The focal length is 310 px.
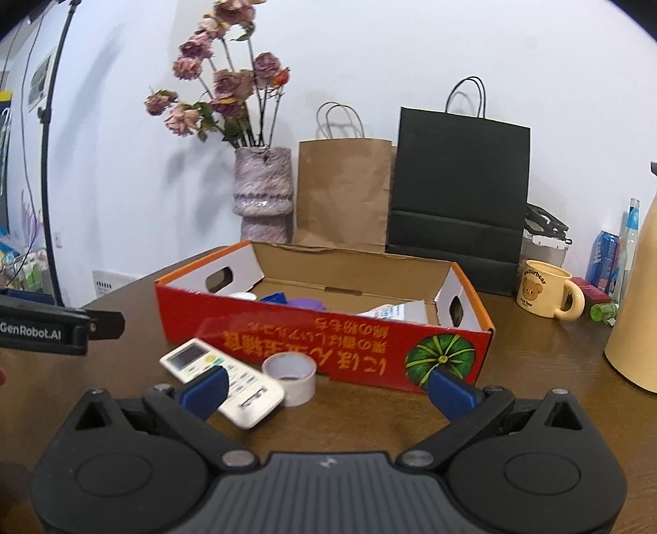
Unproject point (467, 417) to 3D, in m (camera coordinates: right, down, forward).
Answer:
(0.037, 0.032, 0.071)

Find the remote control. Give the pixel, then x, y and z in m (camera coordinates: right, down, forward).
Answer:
(250, 394), at (-0.059, 0.072, 0.213)

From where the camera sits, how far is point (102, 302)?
393 millimetres

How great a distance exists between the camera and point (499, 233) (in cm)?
48.2

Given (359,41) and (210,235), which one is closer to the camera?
(359,41)

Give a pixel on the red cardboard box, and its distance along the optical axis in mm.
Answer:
(328, 340), 253 mm

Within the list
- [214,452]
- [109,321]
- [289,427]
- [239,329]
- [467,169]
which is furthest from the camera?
[467,169]

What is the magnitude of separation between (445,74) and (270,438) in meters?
0.708

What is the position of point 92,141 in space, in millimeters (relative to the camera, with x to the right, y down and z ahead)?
(-934, -610, 808)

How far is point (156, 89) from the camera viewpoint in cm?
67.3

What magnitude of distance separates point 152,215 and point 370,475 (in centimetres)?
101.1

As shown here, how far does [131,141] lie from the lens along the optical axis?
0.762 m

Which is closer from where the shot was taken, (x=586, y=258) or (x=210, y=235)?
(x=586, y=258)

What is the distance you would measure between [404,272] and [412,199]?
160 mm

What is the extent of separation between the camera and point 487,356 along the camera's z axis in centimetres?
31.8

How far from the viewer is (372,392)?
25.6 centimetres

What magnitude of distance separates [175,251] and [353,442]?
848 millimetres

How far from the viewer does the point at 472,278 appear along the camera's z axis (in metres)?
0.522

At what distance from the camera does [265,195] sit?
1.911 feet
